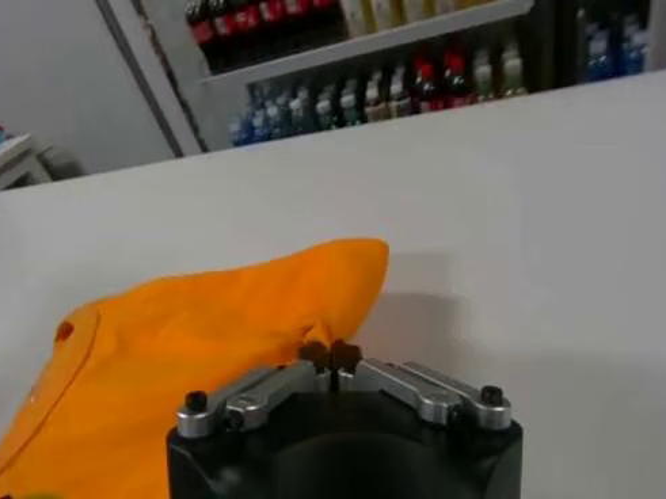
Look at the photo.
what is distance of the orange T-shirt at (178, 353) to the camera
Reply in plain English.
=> In camera coordinates, the orange T-shirt at (178, 353) has a depth of 11.2 inches.
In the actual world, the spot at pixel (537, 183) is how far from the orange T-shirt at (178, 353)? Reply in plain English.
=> From the spot at pixel (537, 183) to the orange T-shirt at (178, 353) it is 11.3 inches.
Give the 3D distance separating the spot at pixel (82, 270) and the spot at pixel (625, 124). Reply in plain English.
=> The straight-line distance between the spot at pixel (82, 270) and the spot at pixel (625, 124) is 20.5 inches.
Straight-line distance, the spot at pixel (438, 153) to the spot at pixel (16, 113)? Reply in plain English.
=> A string stretched from the spot at pixel (438, 153) to the spot at pixel (16, 113) would measure 102.1 inches.
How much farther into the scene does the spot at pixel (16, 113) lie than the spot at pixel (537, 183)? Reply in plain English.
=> The distance from the camera to the spot at pixel (16, 113) minus the distance to the spot at pixel (537, 183) comes out to 75.0 inches.
